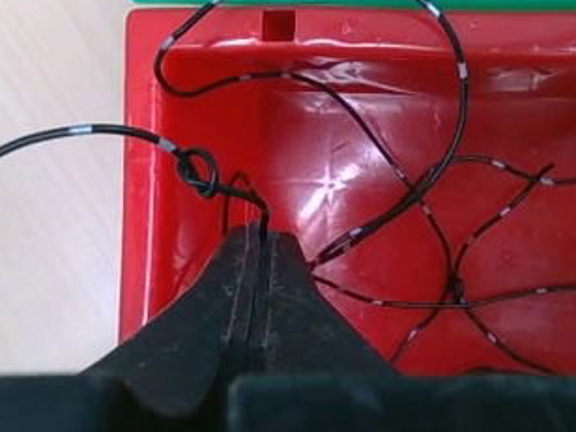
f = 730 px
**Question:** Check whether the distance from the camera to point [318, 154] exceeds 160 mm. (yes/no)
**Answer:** yes

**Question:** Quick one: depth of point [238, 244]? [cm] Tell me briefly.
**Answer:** The distance between the lens and point [238, 244] is 13.2 cm.

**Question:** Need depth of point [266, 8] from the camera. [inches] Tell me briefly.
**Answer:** The estimated depth of point [266, 8] from the camera is 6.0 in.

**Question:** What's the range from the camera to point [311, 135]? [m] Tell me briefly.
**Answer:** The camera is separated from point [311, 135] by 0.226 m.

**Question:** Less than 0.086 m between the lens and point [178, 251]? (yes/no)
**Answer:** no

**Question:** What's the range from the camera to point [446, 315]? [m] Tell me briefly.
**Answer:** The z-distance from the camera to point [446, 315] is 0.222 m.

